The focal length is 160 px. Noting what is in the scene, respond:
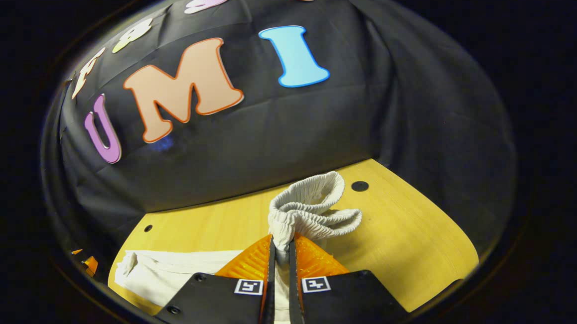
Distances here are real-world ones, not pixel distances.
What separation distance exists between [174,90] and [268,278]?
0.530m

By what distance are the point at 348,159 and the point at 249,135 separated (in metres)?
0.374

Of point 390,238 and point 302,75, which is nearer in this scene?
point 390,238

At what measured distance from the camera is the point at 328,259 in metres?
0.093

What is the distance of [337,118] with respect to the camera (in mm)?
497

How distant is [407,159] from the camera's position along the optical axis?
55.9cm

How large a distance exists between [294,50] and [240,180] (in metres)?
0.523

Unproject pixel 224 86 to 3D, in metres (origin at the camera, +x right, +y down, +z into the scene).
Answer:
(-0.178, -0.246, 0.383)

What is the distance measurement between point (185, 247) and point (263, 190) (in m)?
0.354

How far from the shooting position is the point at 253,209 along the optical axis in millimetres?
468

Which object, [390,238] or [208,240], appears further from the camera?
[208,240]

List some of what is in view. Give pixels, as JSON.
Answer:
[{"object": "wooden table", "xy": [408, 244]}]

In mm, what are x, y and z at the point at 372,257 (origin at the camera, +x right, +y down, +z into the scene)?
(173, 213, 232)

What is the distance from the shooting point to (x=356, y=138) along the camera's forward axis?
1.803 ft

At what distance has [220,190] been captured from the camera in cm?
54.4

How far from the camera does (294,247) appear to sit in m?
0.113

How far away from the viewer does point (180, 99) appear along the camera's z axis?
1.176ft

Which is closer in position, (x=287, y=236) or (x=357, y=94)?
(x=287, y=236)
